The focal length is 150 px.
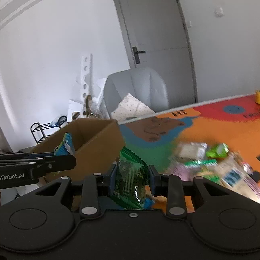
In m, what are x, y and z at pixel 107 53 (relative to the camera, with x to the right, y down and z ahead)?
(-0.299, -0.998, 1.753)

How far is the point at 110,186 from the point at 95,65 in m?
1.976

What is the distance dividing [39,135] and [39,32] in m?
1.633

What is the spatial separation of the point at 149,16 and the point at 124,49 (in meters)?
0.597

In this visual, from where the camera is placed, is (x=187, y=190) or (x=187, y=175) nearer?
(x=187, y=190)

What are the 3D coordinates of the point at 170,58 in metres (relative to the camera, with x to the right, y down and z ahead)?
(0.551, -0.970, 1.821)

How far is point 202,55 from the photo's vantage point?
1.516m

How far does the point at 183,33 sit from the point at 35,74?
7.145 ft

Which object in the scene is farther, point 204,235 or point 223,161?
point 223,161

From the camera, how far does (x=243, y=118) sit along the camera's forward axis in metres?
0.398

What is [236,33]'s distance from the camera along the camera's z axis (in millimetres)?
799

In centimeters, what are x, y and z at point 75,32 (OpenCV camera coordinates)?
(-73.0, -130.2, 158.7)

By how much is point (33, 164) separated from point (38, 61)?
225.0 centimetres

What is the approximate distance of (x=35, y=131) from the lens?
2.090 meters

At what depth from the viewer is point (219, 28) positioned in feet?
3.198

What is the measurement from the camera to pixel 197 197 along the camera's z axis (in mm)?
72

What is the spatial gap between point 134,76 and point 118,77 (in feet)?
0.417

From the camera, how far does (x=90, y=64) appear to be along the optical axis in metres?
1.764

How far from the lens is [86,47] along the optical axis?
1.696 metres

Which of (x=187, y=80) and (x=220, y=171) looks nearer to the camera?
(x=220, y=171)

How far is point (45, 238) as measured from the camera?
0.035 metres

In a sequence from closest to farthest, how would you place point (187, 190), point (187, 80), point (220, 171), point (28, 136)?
point (187, 190)
point (220, 171)
point (187, 80)
point (28, 136)

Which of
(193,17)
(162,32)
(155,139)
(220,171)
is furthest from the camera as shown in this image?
(162,32)
